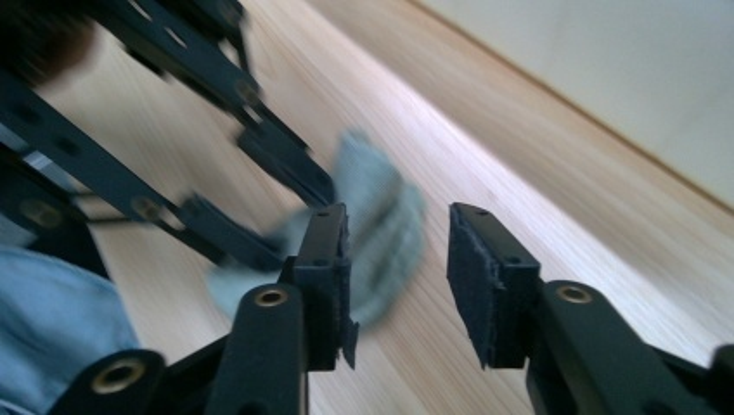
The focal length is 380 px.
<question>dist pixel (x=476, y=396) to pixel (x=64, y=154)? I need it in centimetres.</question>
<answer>Just about 14.8 cm.</answer>
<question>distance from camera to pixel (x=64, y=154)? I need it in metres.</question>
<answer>It's 0.096 m away.</answer>
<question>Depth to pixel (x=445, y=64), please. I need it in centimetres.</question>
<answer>I'd say 19.9 cm.</answer>
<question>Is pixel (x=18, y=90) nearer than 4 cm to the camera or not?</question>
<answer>No</answer>
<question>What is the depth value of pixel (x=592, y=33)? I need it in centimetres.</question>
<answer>It's about 13.8 cm away.</answer>
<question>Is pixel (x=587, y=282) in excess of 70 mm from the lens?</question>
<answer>Yes</answer>
